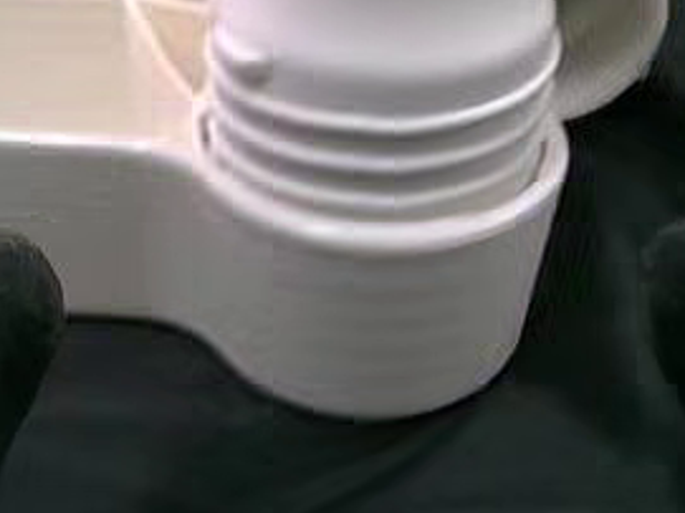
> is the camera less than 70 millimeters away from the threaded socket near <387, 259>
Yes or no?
no
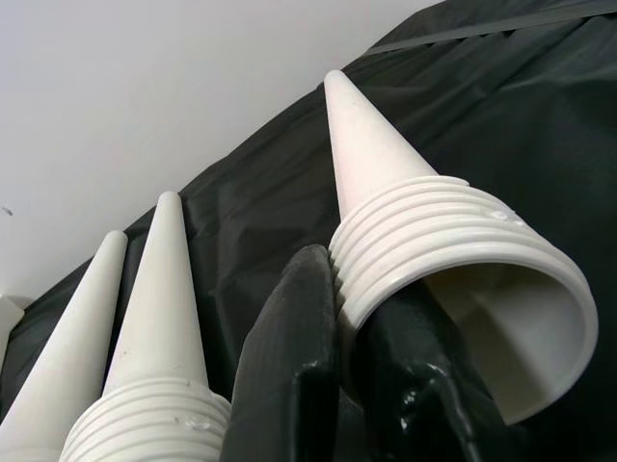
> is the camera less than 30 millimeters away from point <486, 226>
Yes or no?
no
